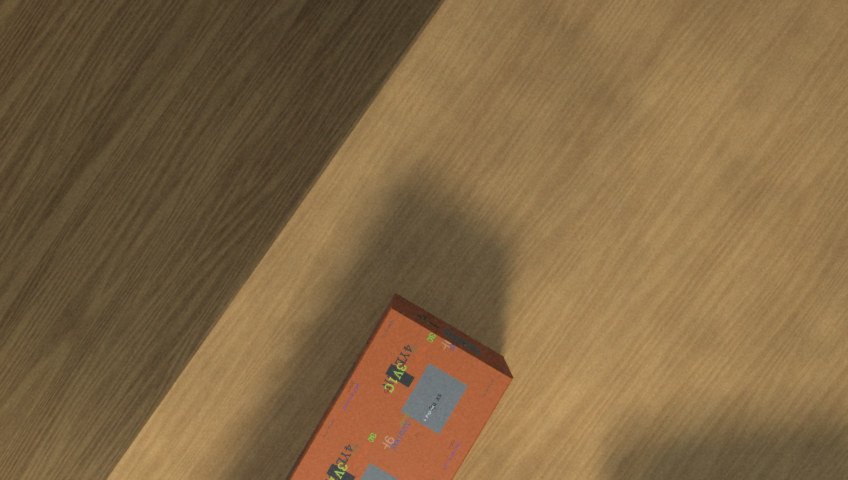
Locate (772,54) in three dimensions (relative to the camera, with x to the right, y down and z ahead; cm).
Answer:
(18.7, -10.0, 55.0)

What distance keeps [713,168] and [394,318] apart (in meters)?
0.197

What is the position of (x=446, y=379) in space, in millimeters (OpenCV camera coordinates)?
(11, 67, 491)

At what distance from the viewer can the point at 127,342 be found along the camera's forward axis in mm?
1424

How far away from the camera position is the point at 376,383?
492 mm

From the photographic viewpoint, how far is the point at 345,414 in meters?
0.492

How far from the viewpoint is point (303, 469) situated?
0.494m

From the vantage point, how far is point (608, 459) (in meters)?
0.561

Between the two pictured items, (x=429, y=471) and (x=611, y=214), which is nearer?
(x=429, y=471)

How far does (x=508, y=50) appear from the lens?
1.806 ft

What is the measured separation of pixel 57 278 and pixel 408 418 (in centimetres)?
105.4

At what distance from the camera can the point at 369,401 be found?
492mm

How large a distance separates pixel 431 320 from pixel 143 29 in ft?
3.324

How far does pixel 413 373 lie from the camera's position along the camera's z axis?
0.491 meters

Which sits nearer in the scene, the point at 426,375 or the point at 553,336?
the point at 426,375

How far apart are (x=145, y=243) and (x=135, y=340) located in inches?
5.35

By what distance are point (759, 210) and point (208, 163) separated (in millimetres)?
986

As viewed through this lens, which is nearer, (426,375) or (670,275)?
(426,375)

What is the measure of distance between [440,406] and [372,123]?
0.159m

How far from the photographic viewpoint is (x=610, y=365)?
558 mm

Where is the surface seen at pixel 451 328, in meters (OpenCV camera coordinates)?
(0.015, 0.047, 0.543)
